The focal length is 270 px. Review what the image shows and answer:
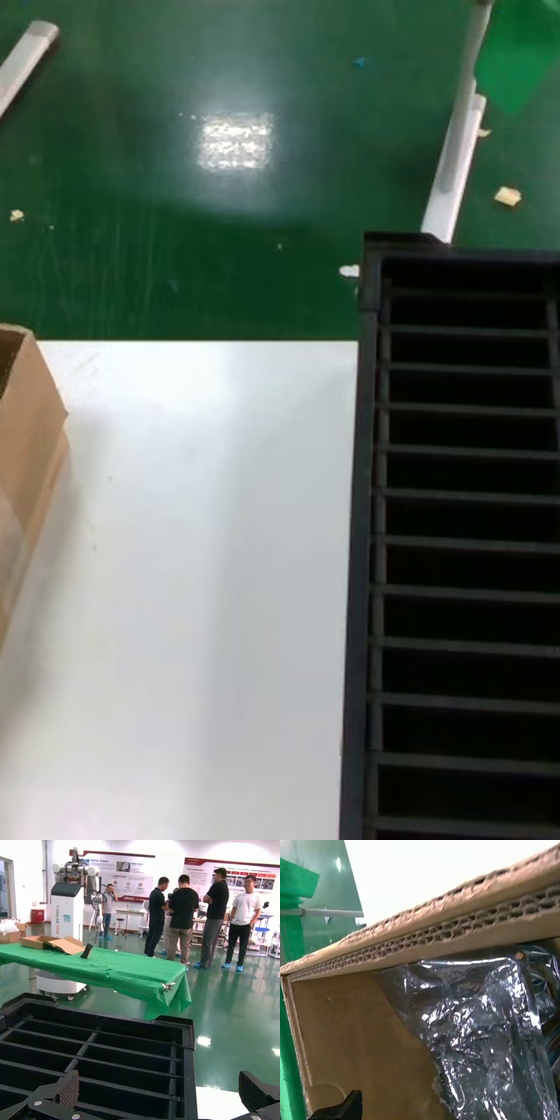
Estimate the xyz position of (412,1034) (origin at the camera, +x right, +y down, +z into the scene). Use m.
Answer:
(-0.008, 0.058, 0.281)

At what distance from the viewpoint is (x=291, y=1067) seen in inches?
38.19

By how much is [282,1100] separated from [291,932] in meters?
0.757

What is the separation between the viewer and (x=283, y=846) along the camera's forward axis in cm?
266.0

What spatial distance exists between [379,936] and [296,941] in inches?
56.58

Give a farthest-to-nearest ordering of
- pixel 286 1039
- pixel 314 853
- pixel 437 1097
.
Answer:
pixel 314 853
pixel 286 1039
pixel 437 1097

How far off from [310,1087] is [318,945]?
235.3 centimetres

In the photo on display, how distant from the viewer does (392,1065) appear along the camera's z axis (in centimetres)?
26.6

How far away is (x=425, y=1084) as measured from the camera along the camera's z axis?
0.290 metres

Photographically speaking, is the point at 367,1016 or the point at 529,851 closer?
the point at 529,851

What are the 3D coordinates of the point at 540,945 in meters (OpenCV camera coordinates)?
(0.091, -0.026, 0.194)

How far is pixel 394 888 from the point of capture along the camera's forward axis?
0.343m

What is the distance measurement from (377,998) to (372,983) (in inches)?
0.61

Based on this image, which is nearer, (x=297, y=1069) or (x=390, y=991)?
(x=390, y=991)

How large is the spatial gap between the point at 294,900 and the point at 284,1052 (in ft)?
2.362

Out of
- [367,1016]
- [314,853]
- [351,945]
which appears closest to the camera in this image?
[351,945]

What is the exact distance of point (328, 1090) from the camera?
0.733 feet

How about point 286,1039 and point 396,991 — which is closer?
point 396,991

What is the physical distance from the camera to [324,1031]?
0.738ft

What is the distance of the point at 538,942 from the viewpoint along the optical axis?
196 millimetres

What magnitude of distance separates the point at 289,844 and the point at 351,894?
126.5 centimetres

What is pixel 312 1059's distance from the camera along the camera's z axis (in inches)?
8.53

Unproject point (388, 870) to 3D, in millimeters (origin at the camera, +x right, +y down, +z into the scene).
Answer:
(-41, -142, 347)
